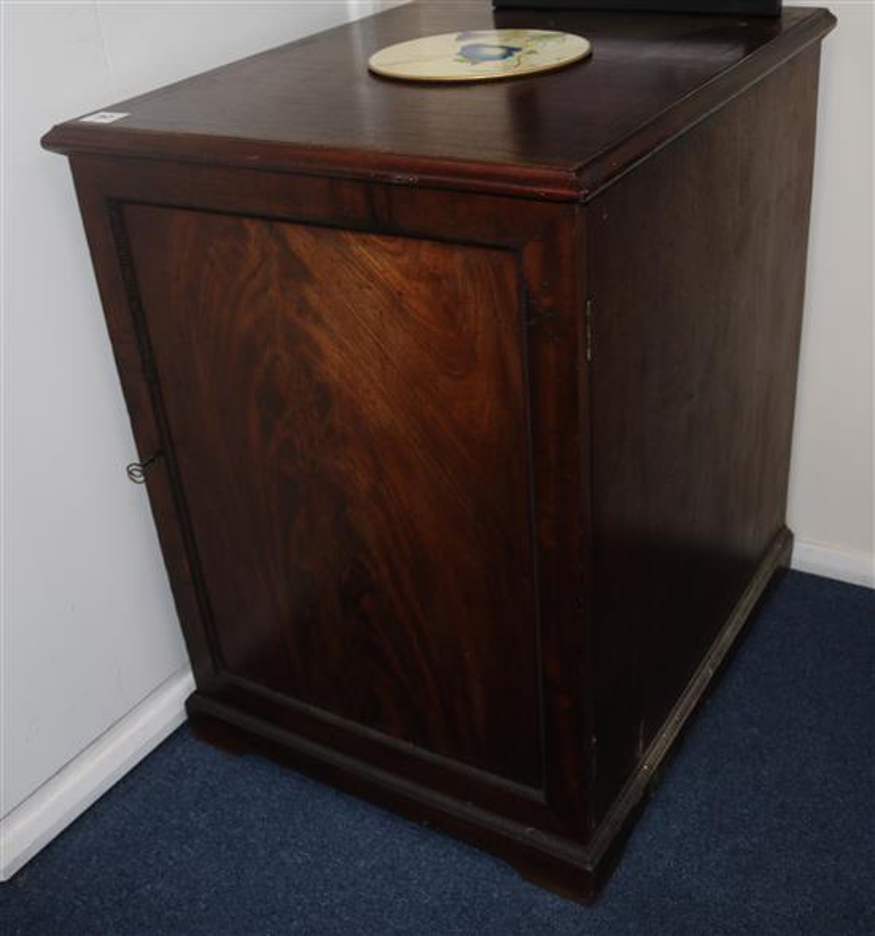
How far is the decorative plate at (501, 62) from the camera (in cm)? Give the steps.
Edge pixels: (367, 66), (591, 48)
True size: about 23.4 cm
Size in pixels = sqrt((591 - 367)^2 + (66 - 48)^2) = 225 px
Focal length: about 1140 px
Distance from the camera = focal length * true size / size in pixels = 1140 * 23.4 / 225 = 118.6 cm
